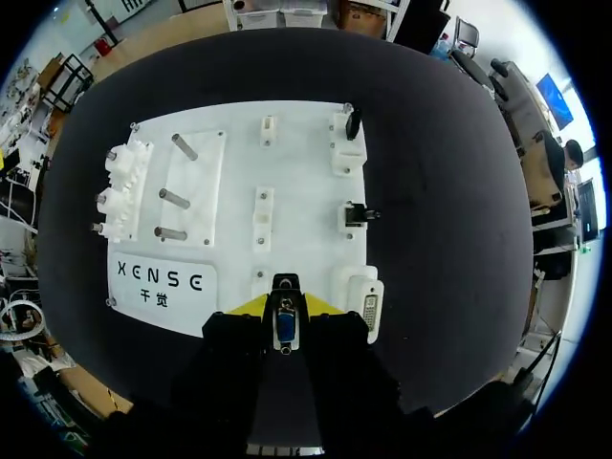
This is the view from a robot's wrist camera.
Q1. What's the spatial distance between the multi-pin plug at x=284, y=328 and the matching white socket at x=372, y=308?
A: 4.4 centimeters
B: 6.2 centimeters
A1. B

Q2. Measure the point at x=257, y=168 to the point at x=294, y=155, straight line.
A: 1.8 centimeters
B: 3.7 centimeters
C: 5.3 centimeters
D: 2.6 centimeters
A2. B

Q3. depth of the multi-pin plug at x=284, y=328
A: 4.5 centimeters
B: 17.8 centimeters
C: 9.0 centimeters
A3. C

Q4. the point at x=284, y=355 or the matching white socket at x=372, y=308 nearer to camera
A: the matching white socket at x=372, y=308
B: the point at x=284, y=355
A4. A

